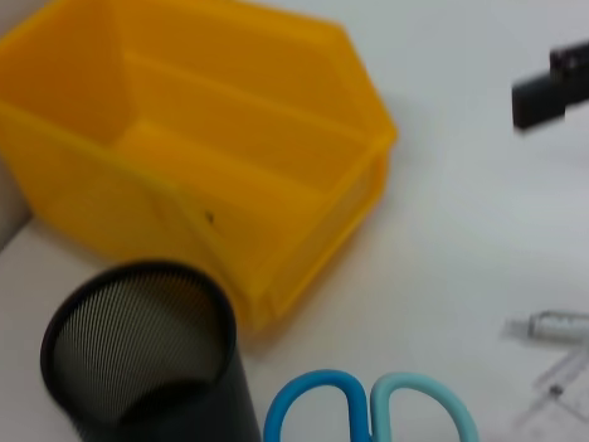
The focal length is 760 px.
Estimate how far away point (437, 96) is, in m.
0.544
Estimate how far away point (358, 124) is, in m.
0.438
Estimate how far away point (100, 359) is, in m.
0.369
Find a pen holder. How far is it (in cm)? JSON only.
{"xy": [149, 387], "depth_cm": 40.7}
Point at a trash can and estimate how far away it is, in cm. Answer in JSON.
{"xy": [181, 168], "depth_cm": 54.3}
